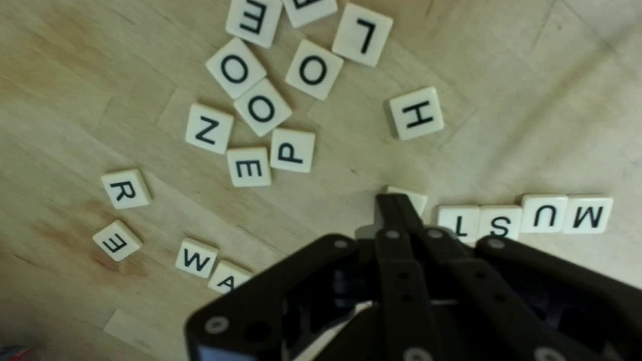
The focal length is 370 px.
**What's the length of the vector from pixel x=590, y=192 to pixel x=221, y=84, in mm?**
170 millimeters

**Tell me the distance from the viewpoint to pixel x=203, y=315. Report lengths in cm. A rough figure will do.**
9 centimeters

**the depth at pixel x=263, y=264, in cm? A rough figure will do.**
20 centimeters

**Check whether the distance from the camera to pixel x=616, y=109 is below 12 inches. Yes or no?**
yes

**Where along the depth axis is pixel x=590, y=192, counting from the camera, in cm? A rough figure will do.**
17 centimeters

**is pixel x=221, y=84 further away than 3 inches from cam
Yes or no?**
yes

